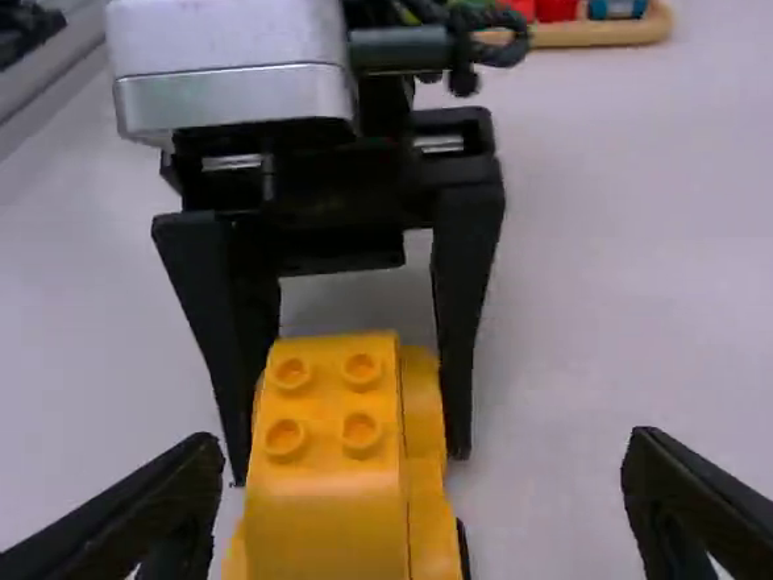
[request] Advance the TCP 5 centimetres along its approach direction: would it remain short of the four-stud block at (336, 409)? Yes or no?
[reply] no
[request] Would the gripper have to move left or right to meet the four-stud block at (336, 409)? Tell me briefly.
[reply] To bring the tool in line with the four-stud block at (336, 409), nudge it left.
